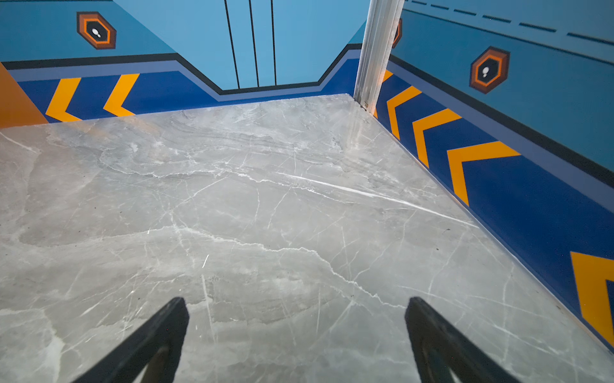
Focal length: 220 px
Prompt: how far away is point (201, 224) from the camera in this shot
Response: 0.222 m

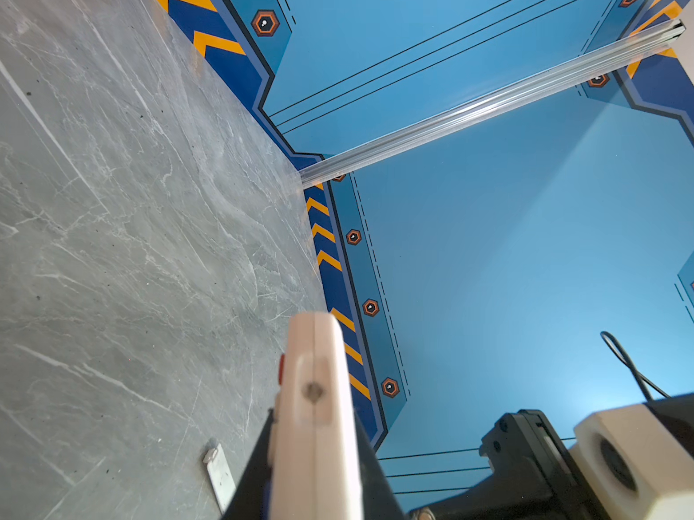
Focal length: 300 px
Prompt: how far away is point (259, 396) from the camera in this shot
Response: 0.384 m

